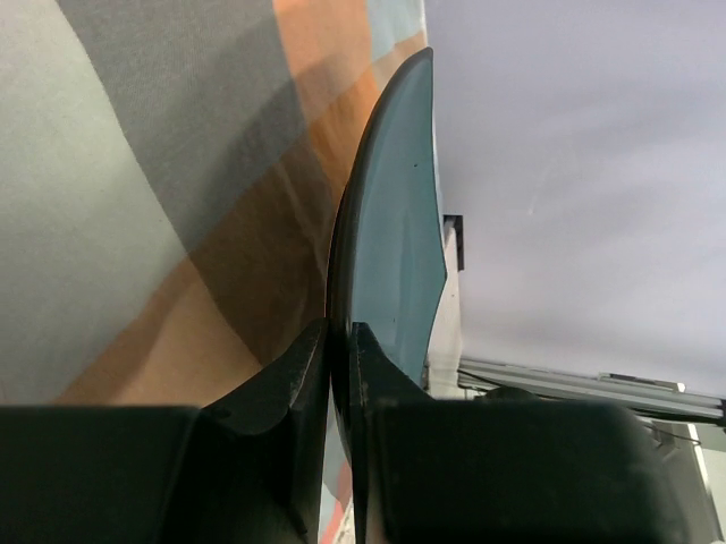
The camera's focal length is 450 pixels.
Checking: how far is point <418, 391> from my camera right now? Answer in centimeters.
That's 8.8 cm.
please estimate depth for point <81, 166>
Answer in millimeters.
Looks like 118 mm.
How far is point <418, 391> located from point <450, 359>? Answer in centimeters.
That's roughly 62.4 cm.
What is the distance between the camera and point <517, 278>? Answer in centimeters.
It's 65.7 cm away.
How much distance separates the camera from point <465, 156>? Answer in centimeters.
The camera is 55.7 cm from point <465, 156>.
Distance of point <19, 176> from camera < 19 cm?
yep
